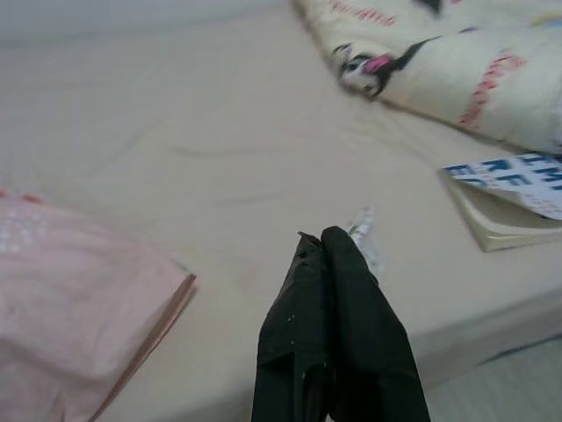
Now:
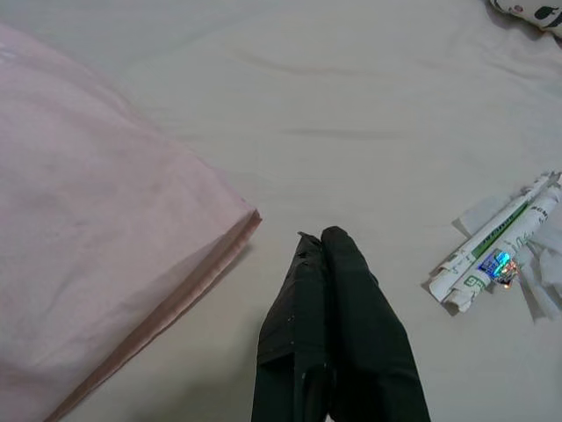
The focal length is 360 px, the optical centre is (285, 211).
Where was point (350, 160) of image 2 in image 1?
[249, 221]
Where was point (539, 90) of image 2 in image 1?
[369, 145]
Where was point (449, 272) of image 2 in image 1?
hidden
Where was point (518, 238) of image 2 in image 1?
hidden
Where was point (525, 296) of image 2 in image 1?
hidden
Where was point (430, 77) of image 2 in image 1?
[300, 147]
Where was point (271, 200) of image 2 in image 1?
[203, 258]
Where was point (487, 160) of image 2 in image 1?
[332, 204]
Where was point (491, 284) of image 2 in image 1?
hidden
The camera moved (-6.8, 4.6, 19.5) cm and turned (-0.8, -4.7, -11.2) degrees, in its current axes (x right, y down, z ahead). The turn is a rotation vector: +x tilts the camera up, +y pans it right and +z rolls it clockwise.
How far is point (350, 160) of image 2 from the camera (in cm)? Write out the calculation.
Match in image 1: (249, 221)
Lens distortion: small
Corrected for the turn = (249, 221) rotated by (0.8, 4.7, 11.2) degrees = (278, 212)
Shift in x = 278 - 350 = -72 px
Pixels from centre = 278 - 285 = -7 px
Depth = (focal length · move right - pixels from centre · move ahead) / shift = (360 · (-6.8) - (-7) · 19.5) / (-72) = (-2448 - (-136.5)) / (-72) = -2311.5 / (-72) = 32.1 cm
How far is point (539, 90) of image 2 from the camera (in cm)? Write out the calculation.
Match in image 1: (369, 145)
Lens distortion: small
Corrected for the turn = (369, 145) rotated by (0.8, 4.7, 11.2) degrees = (413, 159)
Shift in x = 413 - 539 = -126 px
Pixels from centre = 413 - 285 = 128 px
Depth = (focal length · move right - pixels from centre · move ahead) / shift = (360 · (-6.8) - 128 · 19.5) / (-126) = (-2448 - 2496) / (-126) = -4944 / (-126) = 39.2 cm
